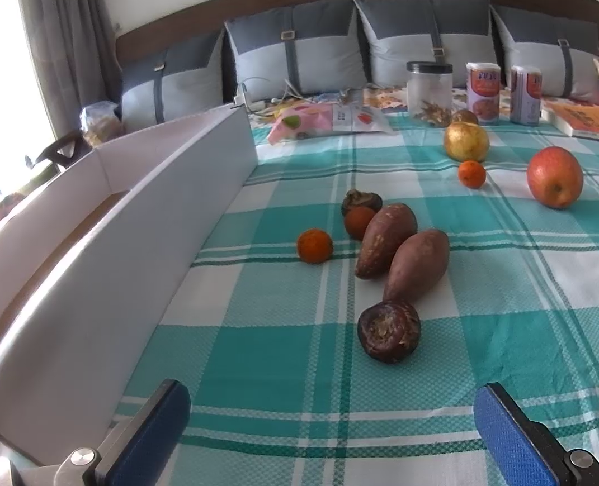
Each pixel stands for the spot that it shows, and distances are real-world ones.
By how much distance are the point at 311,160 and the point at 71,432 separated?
17.63 inches

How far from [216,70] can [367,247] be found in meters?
1.452

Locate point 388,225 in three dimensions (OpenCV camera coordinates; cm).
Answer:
(7.0, -1.4, 26.8)

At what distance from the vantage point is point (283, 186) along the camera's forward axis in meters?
0.445

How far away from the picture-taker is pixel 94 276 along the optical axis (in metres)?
0.208

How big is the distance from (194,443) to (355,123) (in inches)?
20.72

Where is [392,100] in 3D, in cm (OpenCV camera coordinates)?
(30.6, -49.6, 108.3)

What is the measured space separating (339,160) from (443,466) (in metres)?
0.419

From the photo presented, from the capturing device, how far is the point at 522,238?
27.6 centimetres

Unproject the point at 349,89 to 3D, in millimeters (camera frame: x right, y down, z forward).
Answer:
(188, -627, 1297)

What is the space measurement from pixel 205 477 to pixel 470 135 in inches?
18.05

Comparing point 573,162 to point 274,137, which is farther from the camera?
point 274,137

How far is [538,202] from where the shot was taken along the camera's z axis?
0.321 m

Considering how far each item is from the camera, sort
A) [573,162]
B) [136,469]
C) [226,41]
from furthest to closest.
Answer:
[226,41], [573,162], [136,469]

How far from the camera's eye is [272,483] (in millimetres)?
152

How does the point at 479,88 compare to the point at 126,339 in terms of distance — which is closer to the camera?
the point at 126,339

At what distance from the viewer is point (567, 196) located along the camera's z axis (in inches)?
11.17

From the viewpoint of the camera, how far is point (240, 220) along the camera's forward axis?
1.283ft

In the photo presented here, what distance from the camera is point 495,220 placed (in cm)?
30.3

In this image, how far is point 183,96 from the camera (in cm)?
137.5

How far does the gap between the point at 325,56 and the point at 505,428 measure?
4.676 ft

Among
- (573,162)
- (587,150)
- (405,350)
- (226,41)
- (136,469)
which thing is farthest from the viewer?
(226,41)

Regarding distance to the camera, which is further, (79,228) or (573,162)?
(79,228)
